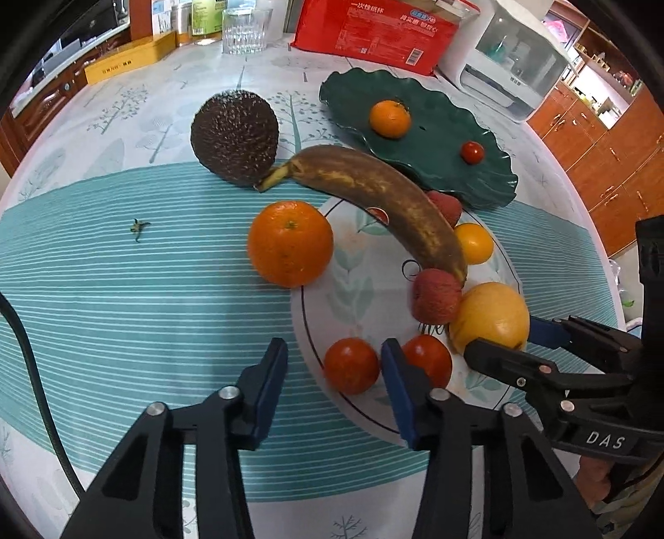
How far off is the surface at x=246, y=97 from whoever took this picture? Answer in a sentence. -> From the viewpoint of this photo, the surface at x=246, y=97 is 4.9 inches away.
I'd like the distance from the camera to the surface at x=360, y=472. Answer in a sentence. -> From the lens, the surface at x=360, y=472 is about 4.4 inches away.
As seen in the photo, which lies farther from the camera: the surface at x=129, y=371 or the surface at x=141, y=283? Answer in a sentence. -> Checking the surface at x=129, y=371 against the surface at x=141, y=283, the farther from the camera turns out to be the surface at x=141, y=283.
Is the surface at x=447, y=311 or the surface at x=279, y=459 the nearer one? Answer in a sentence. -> Of the surface at x=447, y=311 and the surface at x=279, y=459, the shallower in depth is the surface at x=279, y=459.
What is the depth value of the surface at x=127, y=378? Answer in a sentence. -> The estimated depth of the surface at x=127, y=378 from the camera is 4.0 inches.
